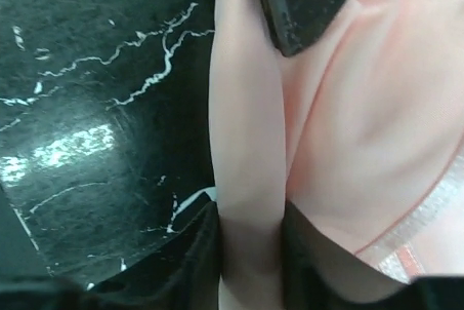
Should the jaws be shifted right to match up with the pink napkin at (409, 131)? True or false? True
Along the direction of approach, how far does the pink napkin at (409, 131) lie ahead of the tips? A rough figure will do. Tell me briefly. The axial distance from the jaws to the pink napkin at (409, 131) is 2 centimetres.
